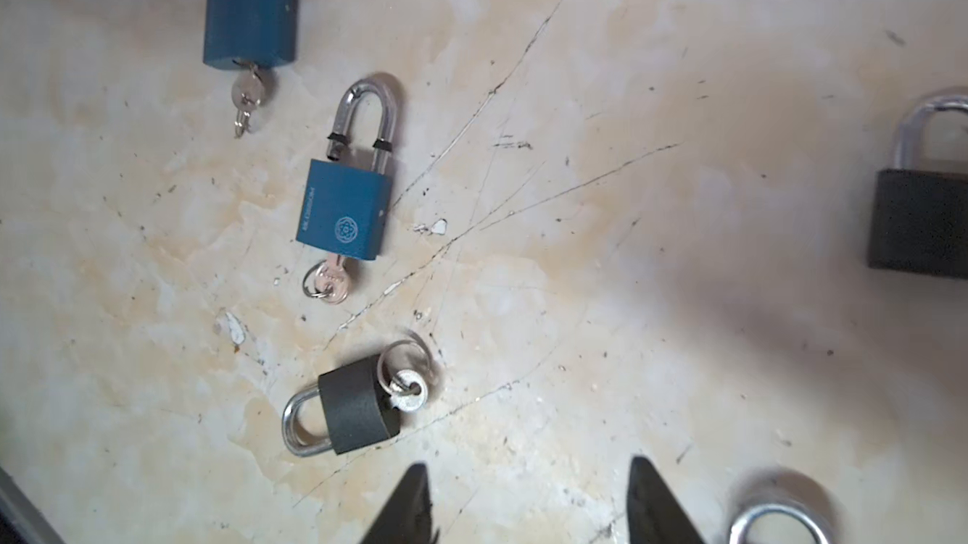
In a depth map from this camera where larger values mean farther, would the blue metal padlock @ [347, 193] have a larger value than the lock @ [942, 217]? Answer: yes
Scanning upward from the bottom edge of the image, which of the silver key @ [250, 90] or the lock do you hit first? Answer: the lock
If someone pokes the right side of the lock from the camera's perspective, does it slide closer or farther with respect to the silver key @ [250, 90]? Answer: closer
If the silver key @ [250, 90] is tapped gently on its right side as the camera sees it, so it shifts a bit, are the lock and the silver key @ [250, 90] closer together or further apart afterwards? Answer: further apart
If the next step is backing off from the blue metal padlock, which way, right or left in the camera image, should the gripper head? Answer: right
